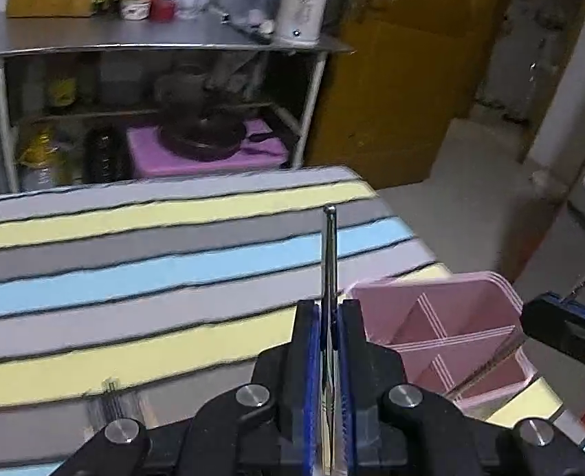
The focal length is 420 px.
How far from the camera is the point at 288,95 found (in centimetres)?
156.6

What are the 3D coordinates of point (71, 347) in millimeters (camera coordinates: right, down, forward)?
(-209, 106, 351)

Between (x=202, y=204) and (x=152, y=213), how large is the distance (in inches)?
2.80

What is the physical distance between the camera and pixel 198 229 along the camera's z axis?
1.688ft

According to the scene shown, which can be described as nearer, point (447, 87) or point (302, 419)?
point (302, 419)

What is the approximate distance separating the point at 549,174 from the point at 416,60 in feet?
5.491

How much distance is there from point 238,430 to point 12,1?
5.064 feet

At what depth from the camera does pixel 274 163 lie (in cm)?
144.0

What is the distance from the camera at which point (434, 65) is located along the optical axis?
65.97 inches

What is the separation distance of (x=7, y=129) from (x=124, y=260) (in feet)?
2.809

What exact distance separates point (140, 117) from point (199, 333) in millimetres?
1234

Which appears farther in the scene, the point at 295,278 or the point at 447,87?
the point at 447,87

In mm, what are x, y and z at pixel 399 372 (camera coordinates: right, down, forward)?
(23, 31, 90)

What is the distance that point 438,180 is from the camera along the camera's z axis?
227.2cm

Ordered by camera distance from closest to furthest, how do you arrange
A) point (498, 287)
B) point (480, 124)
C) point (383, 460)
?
point (383, 460), point (498, 287), point (480, 124)

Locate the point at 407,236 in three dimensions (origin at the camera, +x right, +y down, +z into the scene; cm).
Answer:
(16.3, -0.1, 58.8)

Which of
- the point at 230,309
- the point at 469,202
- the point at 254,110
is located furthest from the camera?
the point at 469,202

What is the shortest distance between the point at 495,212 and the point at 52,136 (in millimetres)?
2183

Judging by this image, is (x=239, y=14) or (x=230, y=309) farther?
(x=239, y=14)

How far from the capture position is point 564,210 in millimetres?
1014

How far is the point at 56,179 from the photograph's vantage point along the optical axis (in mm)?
1323

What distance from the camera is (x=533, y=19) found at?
116.39 inches

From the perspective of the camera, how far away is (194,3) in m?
1.298
